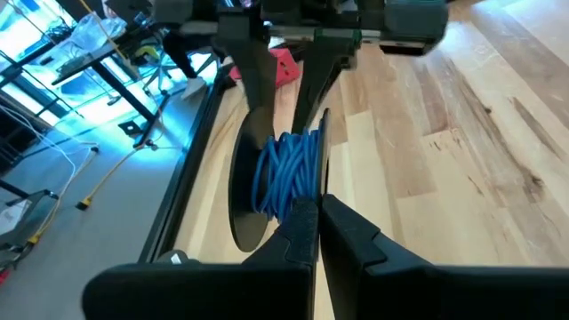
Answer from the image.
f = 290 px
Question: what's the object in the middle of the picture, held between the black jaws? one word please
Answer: spool

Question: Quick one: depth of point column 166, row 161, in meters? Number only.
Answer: 2.357

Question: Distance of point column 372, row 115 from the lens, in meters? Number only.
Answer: 0.422

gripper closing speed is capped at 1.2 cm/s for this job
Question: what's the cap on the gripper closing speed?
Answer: 1.2 cm/s

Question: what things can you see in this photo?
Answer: spool of blue wire, wooden tabletop, black grippers, cables, floor

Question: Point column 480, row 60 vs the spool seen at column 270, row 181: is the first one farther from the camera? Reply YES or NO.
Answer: YES.

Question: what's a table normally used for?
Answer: working on or holding things

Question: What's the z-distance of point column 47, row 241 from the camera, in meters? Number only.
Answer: 2.358

